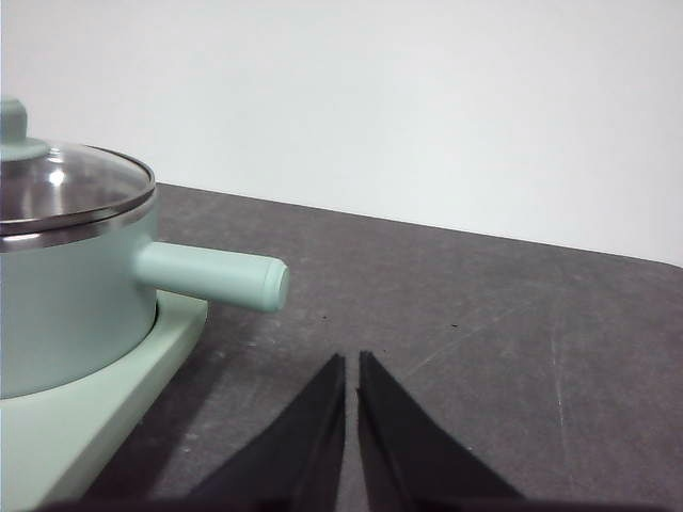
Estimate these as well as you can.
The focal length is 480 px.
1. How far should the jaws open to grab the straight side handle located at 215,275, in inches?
Around 1.1 in
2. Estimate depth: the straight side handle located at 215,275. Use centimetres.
Around 26.2 cm
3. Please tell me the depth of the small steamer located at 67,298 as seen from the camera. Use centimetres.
Around 23.7 cm
